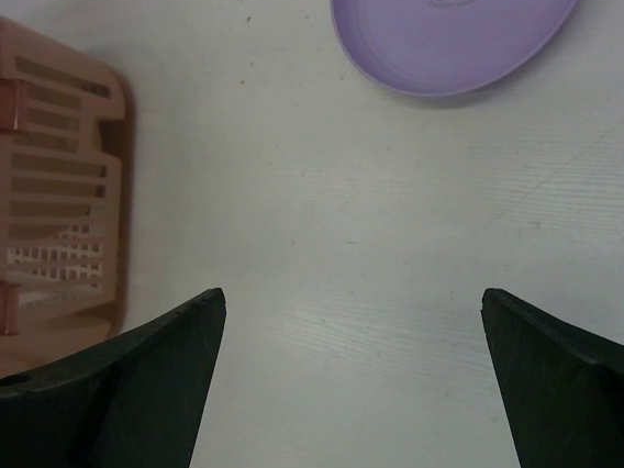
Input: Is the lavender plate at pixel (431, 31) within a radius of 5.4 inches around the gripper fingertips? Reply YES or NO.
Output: NO.
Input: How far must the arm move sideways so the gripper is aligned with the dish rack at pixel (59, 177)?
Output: 11.4 inches to the left.
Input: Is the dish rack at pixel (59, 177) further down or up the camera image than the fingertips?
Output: Up.
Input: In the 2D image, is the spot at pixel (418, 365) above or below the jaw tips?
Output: Below.
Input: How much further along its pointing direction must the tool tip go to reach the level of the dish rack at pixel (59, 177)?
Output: 9.6 inches.
